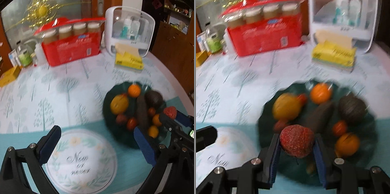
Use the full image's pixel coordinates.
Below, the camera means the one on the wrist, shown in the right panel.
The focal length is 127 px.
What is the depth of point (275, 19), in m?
0.37
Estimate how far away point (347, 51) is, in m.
0.34
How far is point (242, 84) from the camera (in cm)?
35.9
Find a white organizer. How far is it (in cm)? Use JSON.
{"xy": [344, 14], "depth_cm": 37.2}
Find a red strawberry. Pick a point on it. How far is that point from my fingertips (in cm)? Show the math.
Where the fingertips would meet: pixel (298, 139), depth ≈ 12.9 cm
Red strawberry: pixel (297, 141), depth ≈ 9.9 cm
Ahead = object depth − fingertip depth = 9.9 − 12.9 = -3.0 cm
Right of the fingertips ≈ 0.0 cm
Down from the fingertips ≈ -0.7 cm
Distance = √(ahead² + right² + down²) = √((-3.0)² + 0.0² + (-0.7)²) = 3.1 cm
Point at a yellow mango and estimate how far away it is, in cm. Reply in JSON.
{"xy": [286, 107], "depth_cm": 23.1}
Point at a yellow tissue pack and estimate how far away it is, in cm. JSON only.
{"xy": [334, 53], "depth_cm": 34.3}
